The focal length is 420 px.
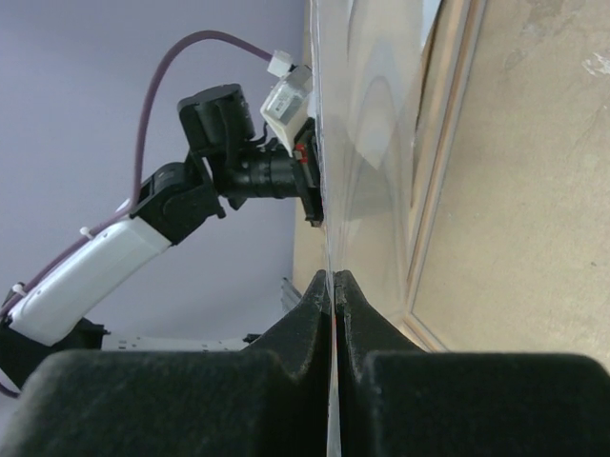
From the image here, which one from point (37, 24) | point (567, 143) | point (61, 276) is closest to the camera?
point (567, 143)

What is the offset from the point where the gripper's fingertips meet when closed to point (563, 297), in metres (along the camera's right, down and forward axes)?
(0.177, 0.032, 0.134)

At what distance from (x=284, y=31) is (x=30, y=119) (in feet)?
1.567

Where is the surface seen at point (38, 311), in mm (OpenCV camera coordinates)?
(-275, 87, 448)

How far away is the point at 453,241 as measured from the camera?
39.6 centimetres

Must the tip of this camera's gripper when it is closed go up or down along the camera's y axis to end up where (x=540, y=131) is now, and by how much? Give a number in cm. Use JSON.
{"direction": "up", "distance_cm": 9.1}

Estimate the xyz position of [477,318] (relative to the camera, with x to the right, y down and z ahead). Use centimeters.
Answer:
(15.9, 8.2, 36.5)

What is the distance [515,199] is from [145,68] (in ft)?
2.262

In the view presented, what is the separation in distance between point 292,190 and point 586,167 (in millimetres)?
264

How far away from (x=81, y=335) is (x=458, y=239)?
17.48 inches

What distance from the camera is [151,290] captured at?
2.782 feet

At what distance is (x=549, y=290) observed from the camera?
0.965 feet

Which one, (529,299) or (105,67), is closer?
(529,299)

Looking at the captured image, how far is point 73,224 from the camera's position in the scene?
78.4 cm

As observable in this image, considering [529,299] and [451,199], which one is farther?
[451,199]

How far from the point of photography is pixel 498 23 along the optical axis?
337mm

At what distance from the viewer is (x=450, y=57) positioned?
1.295 ft

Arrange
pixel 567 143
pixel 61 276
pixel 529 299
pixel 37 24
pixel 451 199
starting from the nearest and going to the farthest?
pixel 567 143, pixel 529 299, pixel 451 199, pixel 61 276, pixel 37 24

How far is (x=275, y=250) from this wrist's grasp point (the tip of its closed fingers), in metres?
0.767

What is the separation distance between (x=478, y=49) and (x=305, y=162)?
18.6 cm

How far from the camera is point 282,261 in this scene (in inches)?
36.29

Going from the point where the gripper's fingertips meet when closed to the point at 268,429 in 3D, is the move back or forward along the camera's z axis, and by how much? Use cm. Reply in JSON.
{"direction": "back", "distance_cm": 11.3}

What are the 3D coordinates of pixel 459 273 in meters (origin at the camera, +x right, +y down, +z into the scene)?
(0.150, 0.044, 0.388)

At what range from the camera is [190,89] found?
0.796 metres

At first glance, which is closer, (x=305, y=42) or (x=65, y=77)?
(x=65, y=77)

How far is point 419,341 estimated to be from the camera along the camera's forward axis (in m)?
0.452

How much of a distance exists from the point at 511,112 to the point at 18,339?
52.4cm
